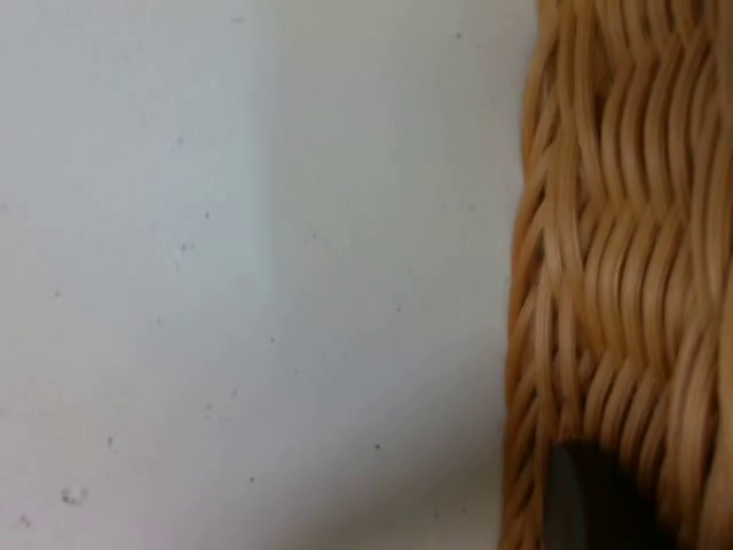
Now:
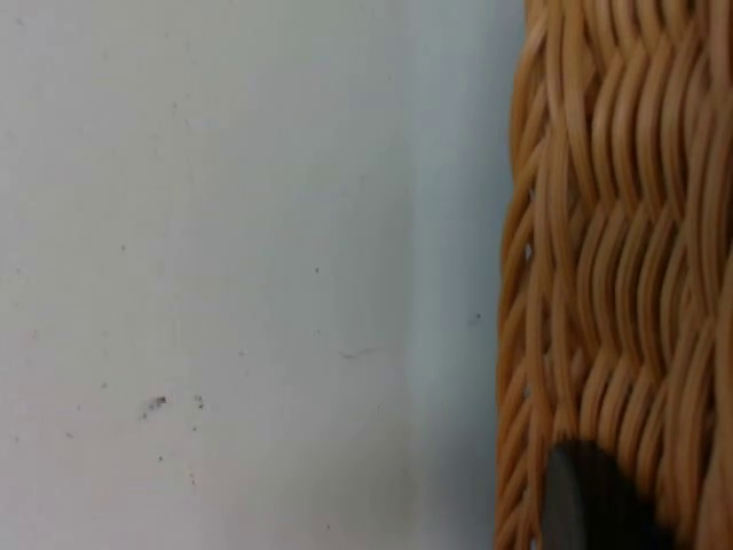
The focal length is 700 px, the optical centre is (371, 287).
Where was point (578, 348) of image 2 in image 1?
moved
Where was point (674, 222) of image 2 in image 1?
moved
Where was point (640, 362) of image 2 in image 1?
moved
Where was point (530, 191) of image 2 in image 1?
moved
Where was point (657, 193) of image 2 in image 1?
moved
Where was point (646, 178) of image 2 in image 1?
moved
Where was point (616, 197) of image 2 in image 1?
moved
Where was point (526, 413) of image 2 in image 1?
moved
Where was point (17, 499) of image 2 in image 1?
out of view
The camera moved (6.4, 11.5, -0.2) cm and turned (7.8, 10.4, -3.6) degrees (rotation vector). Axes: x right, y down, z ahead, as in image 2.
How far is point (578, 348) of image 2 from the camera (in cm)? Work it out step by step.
Same point in image 1: it moved, so can't triangulate
Estimated depth ≈ 12.8 cm
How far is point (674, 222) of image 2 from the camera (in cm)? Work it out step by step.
Same point in image 1: it moved, so can't triangulate
Estimated depth ≈ 10.9 cm
